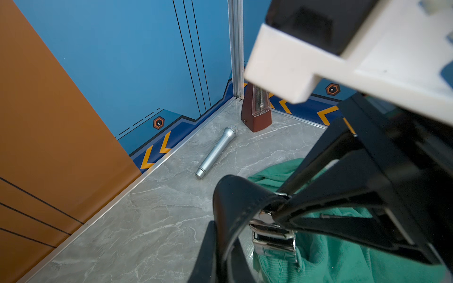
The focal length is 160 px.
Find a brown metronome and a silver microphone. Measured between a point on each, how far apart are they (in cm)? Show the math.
Brown metronome: pixel (255, 114), depth ≈ 60.0 cm
Silver microphone: pixel (230, 131), depth ≈ 59.2 cm
Difference in the image plane ≈ 11.3 cm
Depth difference = 60.0 − 59.2 = 0.8 cm
Straight-line distance = √(difference in the image plane² + depth difference²) = √(11.3² + 0.8²) = 11.3 cm
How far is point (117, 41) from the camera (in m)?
0.390
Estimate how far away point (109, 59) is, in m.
0.390
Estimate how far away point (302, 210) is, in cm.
11.0
